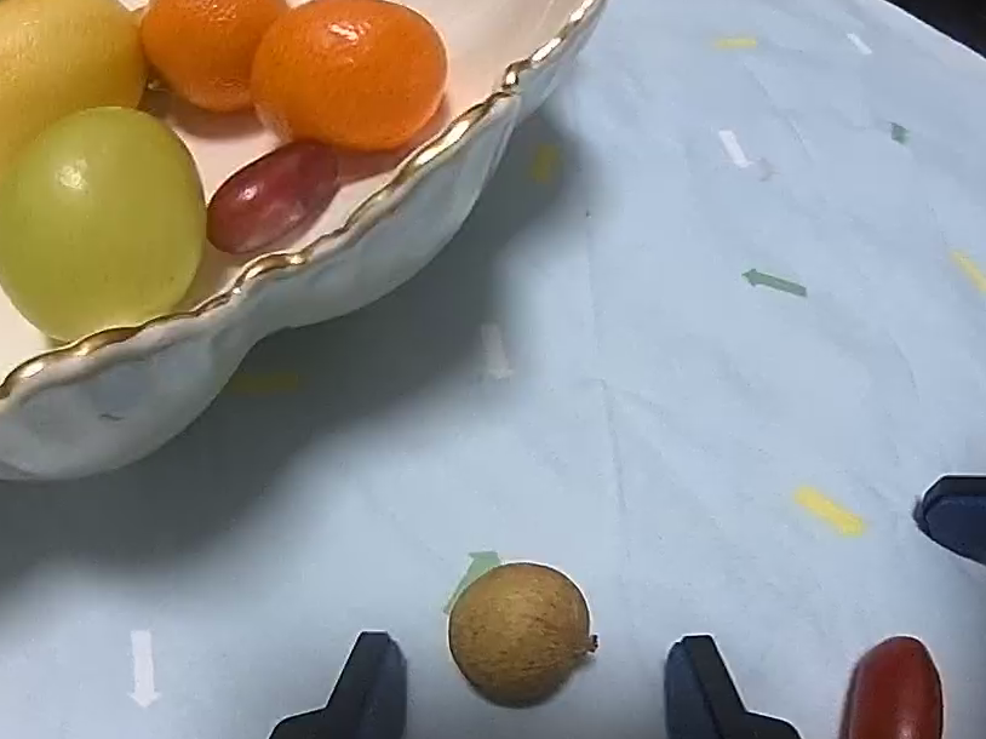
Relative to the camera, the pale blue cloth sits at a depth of 15cm.
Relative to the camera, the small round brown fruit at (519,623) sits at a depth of 11cm.
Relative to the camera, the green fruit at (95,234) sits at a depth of 11cm.
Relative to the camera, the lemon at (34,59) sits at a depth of 13cm.
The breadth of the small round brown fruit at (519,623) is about 2cm.
